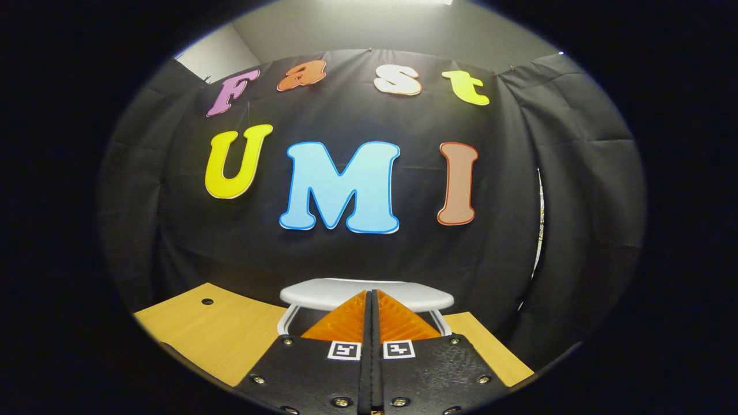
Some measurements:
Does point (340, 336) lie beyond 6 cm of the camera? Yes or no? Yes
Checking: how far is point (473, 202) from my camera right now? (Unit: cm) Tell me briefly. In this image, the depth of point (473, 202) is roughly 54.9 cm.
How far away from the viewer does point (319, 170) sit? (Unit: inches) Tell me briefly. From the viewpoint of this photo, point (319, 170) is 19.7 in away.
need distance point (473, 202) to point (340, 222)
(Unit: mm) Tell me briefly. In the real scene, point (473, 202) and point (340, 222) are separated by 435 mm, point to point.
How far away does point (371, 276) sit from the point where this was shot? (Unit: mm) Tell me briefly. The camera is separated from point (371, 276) by 542 mm.
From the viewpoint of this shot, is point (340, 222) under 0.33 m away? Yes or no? No
